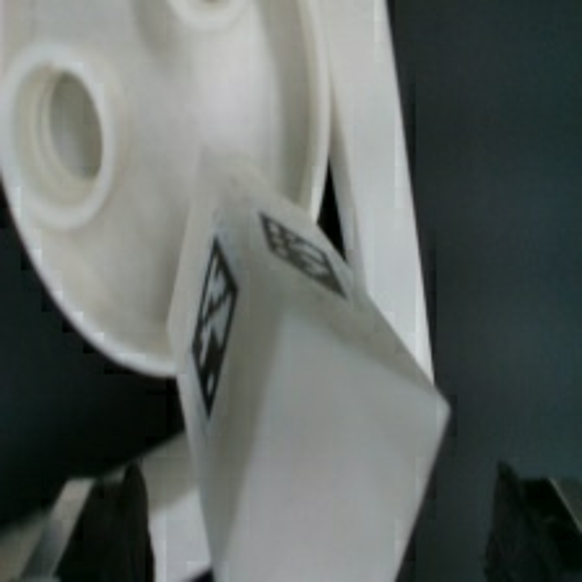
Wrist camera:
distance from camera to the surface at column 268, row 123: 15.0 centimeters
distance from camera to the surface at column 559, row 203: 18.9 centimeters
the surface at column 268, row 123 to the surface at column 419, row 48 straight line: 6.5 centimeters
